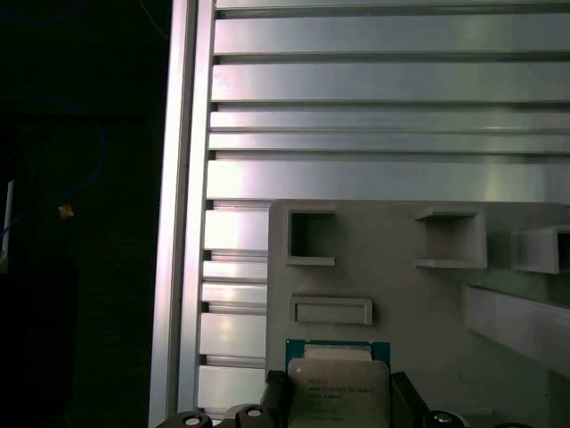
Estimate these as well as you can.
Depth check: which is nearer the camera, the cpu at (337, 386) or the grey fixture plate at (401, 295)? cpu
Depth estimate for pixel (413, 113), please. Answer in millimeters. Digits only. 269
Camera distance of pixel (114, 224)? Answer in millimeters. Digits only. 1125
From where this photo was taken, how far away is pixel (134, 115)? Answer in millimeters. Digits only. 1151
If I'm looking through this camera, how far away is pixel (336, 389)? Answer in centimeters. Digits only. 12.7
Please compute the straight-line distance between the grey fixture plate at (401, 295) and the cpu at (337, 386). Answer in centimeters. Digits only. 14.2
